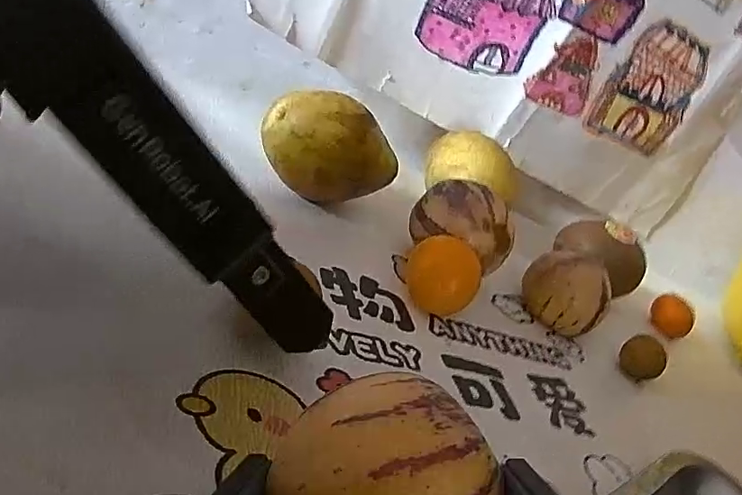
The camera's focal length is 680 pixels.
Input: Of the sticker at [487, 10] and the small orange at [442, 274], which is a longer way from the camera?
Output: the sticker
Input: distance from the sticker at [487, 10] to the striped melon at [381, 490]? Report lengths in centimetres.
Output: roughly 33.9 cm
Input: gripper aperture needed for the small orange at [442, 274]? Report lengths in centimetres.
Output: roughly 3.2 cm
